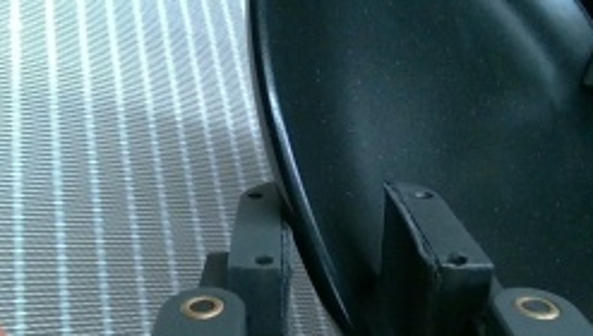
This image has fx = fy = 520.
Q1. Give the depth of the point at (358,116) relative to the camera. Report lengths in centimeters.
A1. 15.5 cm

Q2. In this image, which is closer: the point at (486,44) or the point at (214,270)?
A2. the point at (214,270)

Q3. what's the real distance the point at (486,44) to the point at (214,270)
Report lengths in centimeters.
A3. 16.4 cm

